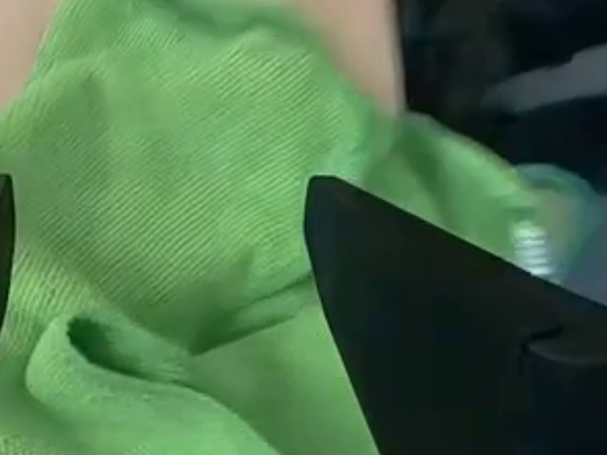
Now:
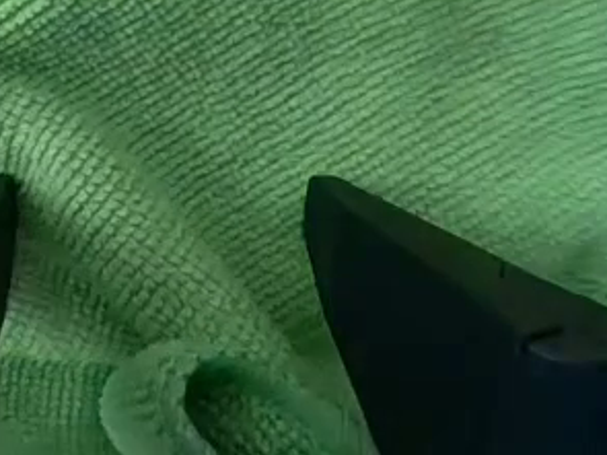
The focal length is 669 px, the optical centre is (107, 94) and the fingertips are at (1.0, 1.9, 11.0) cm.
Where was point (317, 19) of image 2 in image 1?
[105, 158]
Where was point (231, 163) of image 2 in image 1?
[76, 233]
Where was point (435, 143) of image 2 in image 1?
[170, 214]
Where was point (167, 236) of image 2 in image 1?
[51, 267]
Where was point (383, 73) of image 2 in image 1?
[140, 184]
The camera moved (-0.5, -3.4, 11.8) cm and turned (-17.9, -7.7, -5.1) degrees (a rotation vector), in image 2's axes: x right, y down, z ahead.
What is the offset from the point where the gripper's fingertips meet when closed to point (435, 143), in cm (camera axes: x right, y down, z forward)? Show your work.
Match in image 1: (170, 214)
Lens distortion: small
Corrected for the turn = (170, 214) rotated by (17.9, 7.7, 5.1) degrees = (260, 13)
Shift in x = 260 − 435 = -175 px
Pixels from centre = 260 − 107 = 153 px
Depth = (focal length × move right − pixels from centre × move ahead) ÷ shift = (669 × (-0.5) − 153 × 11.8) ÷ (-175) = (-334.5 − 1805.4) ÷ (-175) = -2139.9 ÷ (-175) = 12.2 cm
Right of the camera = (x − centre x) × depth ÷ focal length = (435 − 107) × 12.2 ÷ 669 = 6.0 cm
Down from the camera = (y − centre y) × depth ÷ focal length = (143 − 94) × 12.2 ÷ 669 = 0.9 cm
Offset = (right, down, depth) − fingertips = (6.0, 0.9, 12.2) − (1.0, 1.9, 11.0) = (5.0, -1.0, 1.2) cm
Between the fingers? no
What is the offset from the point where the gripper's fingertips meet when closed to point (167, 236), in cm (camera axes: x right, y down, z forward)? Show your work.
Match in image 1: (51, 267)
Lens distortion: small
Corrected for the turn = (51, 267) rotated by (17.9, 7.7, 5.1) degrees = (137, 53)
Shift in y = 53 − 236 = -183 px
Pixels from centre = 53 − 94 = -41 px
Depth = (focal length × move down − pixels from centre × move ahead) ÷ shift = (669 × (-3.4) − (-41) × 11.8) ÷ (-183) = (-2274.6 − (-483.8)) ÷ (-183) = -1790.8 ÷ (-183) = 9.8 cm
Right of the camera = (x − centre x) × depth ÷ focal length = (167 − 107) × 9.8 ÷ 669 = 0.9 cm
Down from the camera = (y − centre y) × depth ÷ focal length = (236 − 94) × 9.8 ÷ 669 = 2.1 cm
Offset = (right, down, depth) − fingertips = (0.9, 2.1, 9.8) − (1.0, 1.9, 11.0) = (-0.1, 0.2, -1.2) cm
Between the fingers? yes
